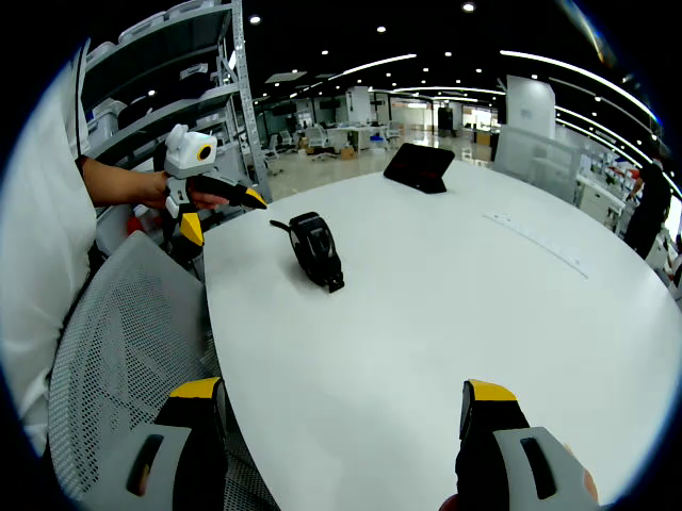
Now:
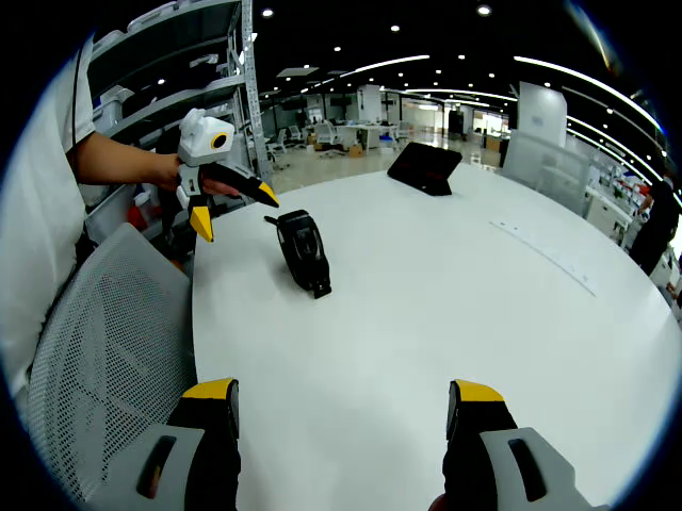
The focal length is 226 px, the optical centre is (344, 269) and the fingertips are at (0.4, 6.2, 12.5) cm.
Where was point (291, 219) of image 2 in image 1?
[303, 221]
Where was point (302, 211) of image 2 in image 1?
[312, 213]
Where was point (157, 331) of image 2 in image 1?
[173, 335]
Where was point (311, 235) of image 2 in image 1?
[324, 235]
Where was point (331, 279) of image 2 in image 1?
[344, 274]
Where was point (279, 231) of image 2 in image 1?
[292, 232]
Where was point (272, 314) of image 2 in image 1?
[287, 311]
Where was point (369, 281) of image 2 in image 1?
[378, 275]
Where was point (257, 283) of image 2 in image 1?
[271, 282]
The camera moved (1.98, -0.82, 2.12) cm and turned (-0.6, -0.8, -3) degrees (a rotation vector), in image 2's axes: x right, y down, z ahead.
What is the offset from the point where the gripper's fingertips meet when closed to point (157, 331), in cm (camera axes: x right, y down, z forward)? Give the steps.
Match in image 1: (173, 335)
Lens distortion: too large to triangulate
Depth ≈ 20.7 cm
Right of the camera ≈ -23.9 cm
Down from the camera ≈ 7.9 cm
From the fingertips = (right, down, depth) - fingertips = (-23.9, 7.9, 20.7) - (0.4, 6.2, 12.5) = (-24.3, 1.7, 8.2) cm
Between the fingers? no
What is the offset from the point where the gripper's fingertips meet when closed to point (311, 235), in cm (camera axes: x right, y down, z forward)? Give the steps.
Match in image 1: (324, 235)
Lens distortion: small
Without the rotation = (324, 235) rotated by (0.6, 0.8, 3) degrees = (329, 232)
Disparity in x = 329 - 311 = 18 px
Pixels from centre = 329 - 344 = -15 px
Depth = (focal length × move right - pixels from centre × move ahead) / disparity = (226 × 1.98 - (-15) × 2.12) / 18 = (447.48 - (-31.8)) / 18 = 479.28 / 18 = 26.6 cm
Right of the camera = (x - centre x) × depth / focal length = (311 - 344) × 26.6 / 226 = -3.9 cm
Down from the camera = (y - centre y) × depth / focal length = (235 - 269) × 26.6 / 226 = -4.0 cm
From the fingertips = (right, down, depth) - fingertips = (-3.9, -4.0, 26.6) - (0.4, 6.2, 12.5) = (-4.3, -10.2, 14.1) cm
Between the fingers? no
